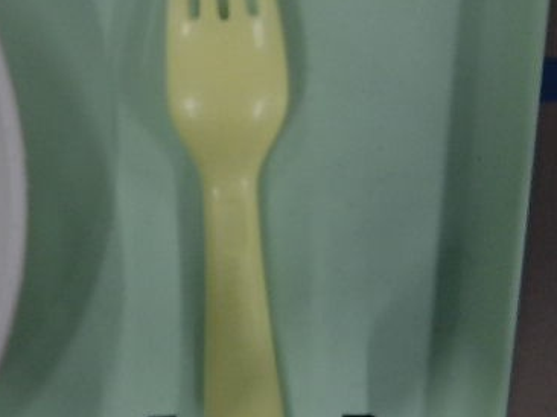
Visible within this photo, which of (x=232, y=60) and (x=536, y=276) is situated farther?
(x=536, y=276)

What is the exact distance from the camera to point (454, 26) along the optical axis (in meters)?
0.163

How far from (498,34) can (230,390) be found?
0.102 m

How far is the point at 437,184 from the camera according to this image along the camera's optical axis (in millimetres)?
168

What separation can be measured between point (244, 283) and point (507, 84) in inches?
2.93

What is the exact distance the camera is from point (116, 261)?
0.165 metres

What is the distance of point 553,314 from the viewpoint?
0.177 m

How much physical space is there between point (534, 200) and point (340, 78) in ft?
0.178

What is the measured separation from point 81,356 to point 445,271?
0.293 feet

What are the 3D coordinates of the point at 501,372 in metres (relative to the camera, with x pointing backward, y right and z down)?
(-0.172, 0.052, 0.038)

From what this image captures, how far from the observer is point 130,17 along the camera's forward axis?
15.7cm

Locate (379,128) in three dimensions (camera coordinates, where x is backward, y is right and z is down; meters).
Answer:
(-0.165, 0.023, -0.018)

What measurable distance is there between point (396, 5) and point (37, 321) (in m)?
0.112

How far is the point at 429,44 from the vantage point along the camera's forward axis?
16.4 cm

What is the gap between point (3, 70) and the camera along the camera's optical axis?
0.440 feet

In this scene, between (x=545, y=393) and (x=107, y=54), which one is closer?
(x=107, y=54)

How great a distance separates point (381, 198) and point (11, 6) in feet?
0.313

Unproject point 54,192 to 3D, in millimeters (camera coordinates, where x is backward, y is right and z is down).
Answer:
(-161, -53, -4)

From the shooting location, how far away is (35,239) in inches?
6.41

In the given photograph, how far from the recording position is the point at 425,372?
174 mm

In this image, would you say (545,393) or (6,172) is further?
(545,393)
